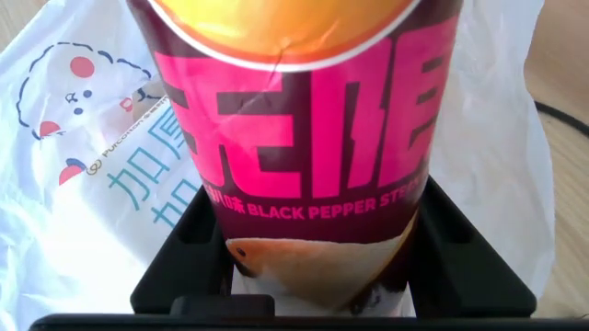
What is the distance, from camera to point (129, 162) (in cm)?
14.4

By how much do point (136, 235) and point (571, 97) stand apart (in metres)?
0.330

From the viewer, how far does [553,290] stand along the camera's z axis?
19.2 centimetres

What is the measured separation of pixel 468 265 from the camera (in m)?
0.074

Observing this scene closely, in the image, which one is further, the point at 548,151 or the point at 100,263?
the point at 548,151

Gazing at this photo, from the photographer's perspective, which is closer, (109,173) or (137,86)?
(109,173)

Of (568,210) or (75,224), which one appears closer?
(75,224)

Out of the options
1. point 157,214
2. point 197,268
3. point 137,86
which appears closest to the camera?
point 197,268

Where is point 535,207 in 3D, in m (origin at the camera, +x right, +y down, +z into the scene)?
(0.173, 0.030, 0.216)

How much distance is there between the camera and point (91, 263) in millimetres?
138

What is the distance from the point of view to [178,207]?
0.448 ft

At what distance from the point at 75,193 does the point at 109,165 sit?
0.065 feet

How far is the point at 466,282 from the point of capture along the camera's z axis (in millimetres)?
70

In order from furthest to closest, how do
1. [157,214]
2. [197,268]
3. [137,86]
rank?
[137,86]
[157,214]
[197,268]

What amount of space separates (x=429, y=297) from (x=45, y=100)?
0.637 ft

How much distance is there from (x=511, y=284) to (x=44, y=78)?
20.4 cm

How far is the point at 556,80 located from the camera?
0.831 feet

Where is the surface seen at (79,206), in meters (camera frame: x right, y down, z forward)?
(-0.100, 0.019, 0.140)

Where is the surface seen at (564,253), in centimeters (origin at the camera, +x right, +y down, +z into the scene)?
(18.2, 6.0, 20.3)

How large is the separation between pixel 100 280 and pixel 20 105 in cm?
9.5

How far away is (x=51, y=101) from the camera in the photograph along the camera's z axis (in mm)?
159

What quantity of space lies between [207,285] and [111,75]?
0.162m

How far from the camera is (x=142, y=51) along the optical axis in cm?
18.8
